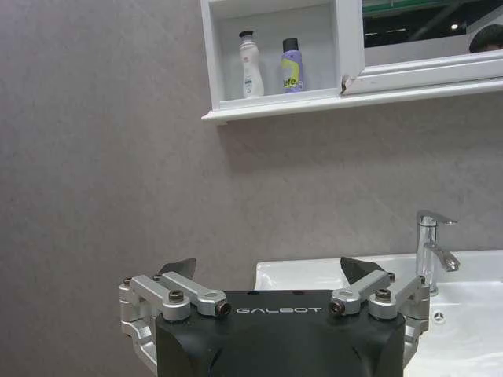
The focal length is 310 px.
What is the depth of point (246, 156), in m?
0.781
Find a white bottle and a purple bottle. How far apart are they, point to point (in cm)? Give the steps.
White bottle: pixel (252, 80), depth ≈ 67.7 cm
Purple bottle: pixel (292, 70), depth ≈ 66.6 cm
Offset across the image ≈ 8.9 cm
Depth offset = 67.7 − 66.6 = 1.1 cm
Total distance = √(offset across the image² + depth offset²) = √(8.9² + 1.1²) = 9.0 cm
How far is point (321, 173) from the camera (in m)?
0.764
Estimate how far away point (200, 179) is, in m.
0.806
